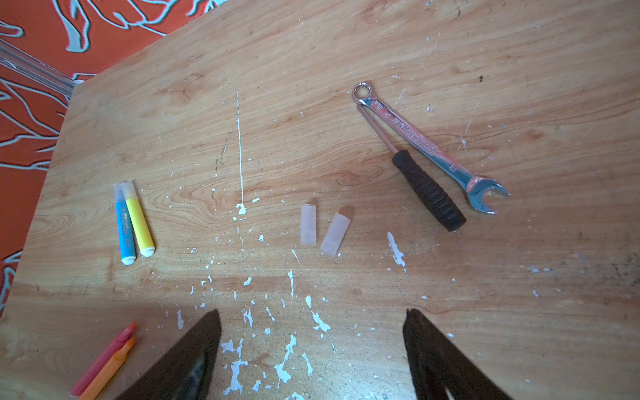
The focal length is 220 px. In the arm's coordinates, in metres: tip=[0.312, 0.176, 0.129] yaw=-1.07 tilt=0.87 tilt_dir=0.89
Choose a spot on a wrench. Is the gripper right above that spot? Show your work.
Wrench: pixel (429, 149)
Going straight down, the gripper lands at: (365, 296)
Error right in the image ≈ 0.067 m
Error up in the image ≈ 0.114 m
Image right, in the arm's axes = (cos(yaw), sin(yaw)) = (cos(-1.07), sin(-1.07)) = (0.480, -0.877)
Image up, in the arm's axes = (-sin(yaw), cos(yaw)) = (0.877, 0.480)
Move = error right · image right + error up · image up = 0.067 · (0.480, -0.877) + 0.114 · (0.877, 0.480) = (0.132, -0.004) m
Goal = tip + move = (0.312, 0.176) + (0.132, -0.004) = (0.444, 0.172) m
Distance to move = √(0.132² + (-0.004)²) = 0.132 m
Lined up (within 0.02 m)? 0.132 ≥ 0.02, so no
